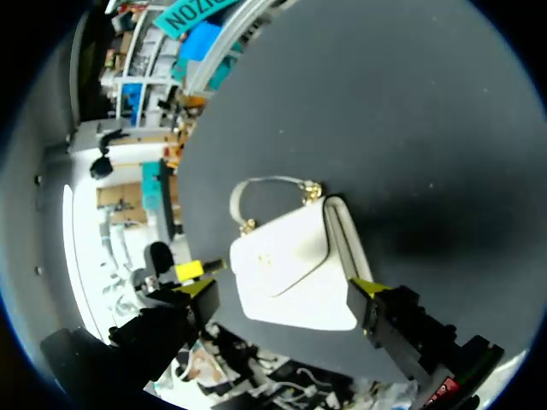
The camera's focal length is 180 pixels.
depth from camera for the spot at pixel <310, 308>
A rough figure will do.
About 0.17 m.
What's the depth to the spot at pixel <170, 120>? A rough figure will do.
About 2.62 m.
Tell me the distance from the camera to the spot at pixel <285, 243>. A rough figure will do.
About 0.19 m.
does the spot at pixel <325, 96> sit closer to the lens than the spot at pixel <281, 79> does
Yes.
